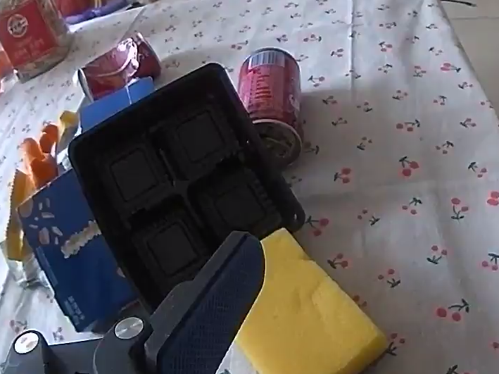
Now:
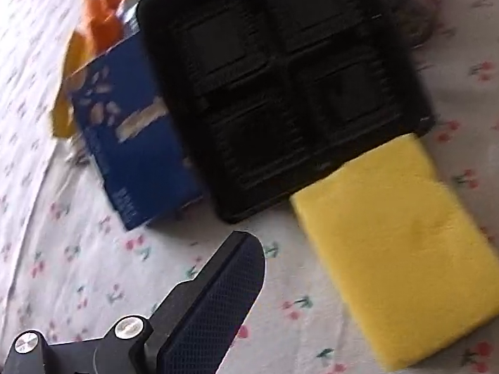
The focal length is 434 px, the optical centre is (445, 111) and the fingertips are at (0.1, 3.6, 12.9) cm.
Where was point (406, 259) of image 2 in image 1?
[290, 321]
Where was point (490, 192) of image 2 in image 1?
[359, 268]
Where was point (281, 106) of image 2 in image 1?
[188, 223]
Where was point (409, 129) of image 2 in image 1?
[287, 227]
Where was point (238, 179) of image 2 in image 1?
[163, 284]
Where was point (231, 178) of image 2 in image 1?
[157, 283]
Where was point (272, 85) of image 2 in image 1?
[179, 206]
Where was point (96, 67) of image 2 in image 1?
[40, 198]
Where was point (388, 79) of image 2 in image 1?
[267, 193]
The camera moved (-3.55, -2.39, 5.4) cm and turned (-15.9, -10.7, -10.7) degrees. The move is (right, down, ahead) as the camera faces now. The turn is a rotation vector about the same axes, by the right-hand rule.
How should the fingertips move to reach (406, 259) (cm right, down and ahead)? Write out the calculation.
Same point in image 1: (290, 321)
Lens distortion: too large to triangulate
Depth by eye ≈ 16.5 cm
Right of the camera ≈ -1.5 cm
Down from the camera ≈ 5.9 cm
From the fingertips = (right, down, depth) − fingertips = (-1.5, 5.9, 16.5) − (0.1, 3.6, 12.9) = (-1.6, 2.3, 3.6) cm
Is that point where the fingertips would close? no
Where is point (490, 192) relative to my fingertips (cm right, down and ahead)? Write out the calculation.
Same point in image 1: (359, 268)
Lens distortion: too large to triangulate
Depth by eye ≈ 21.0 cm
Right of the camera = (x − centre x) × depth ÷ focal length = (490 − 445) × 21.0 ÷ 434 = 2.2 cm
Down from the camera = (y − centre y) × depth ÷ focal length = (192 − 111) × 21.0 ÷ 434 = 3.9 cm
From the fingertips = (right, down, depth) − fingertips = (2.2, 3.9, 21.0) − (0.1, 3.6, 12.9) = (2.1, 0.3, 8.1) cm
Is that point where the fingertips would close? no
